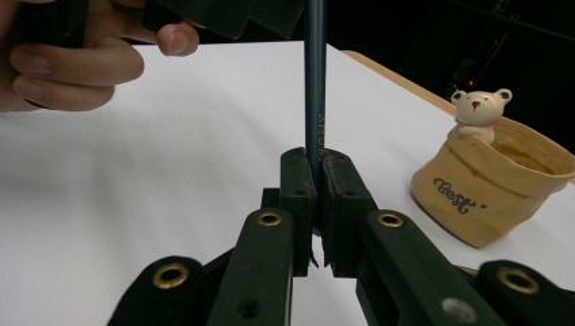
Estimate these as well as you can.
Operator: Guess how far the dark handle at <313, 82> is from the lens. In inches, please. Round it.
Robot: 3
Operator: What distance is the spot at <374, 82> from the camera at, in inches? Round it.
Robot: 18
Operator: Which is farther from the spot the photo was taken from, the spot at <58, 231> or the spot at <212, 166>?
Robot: spot at <212, 166>
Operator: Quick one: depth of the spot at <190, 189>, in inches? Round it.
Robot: 9
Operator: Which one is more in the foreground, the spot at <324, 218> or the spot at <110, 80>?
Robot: spot at <324, 218>
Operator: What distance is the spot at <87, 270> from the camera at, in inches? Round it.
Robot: 6
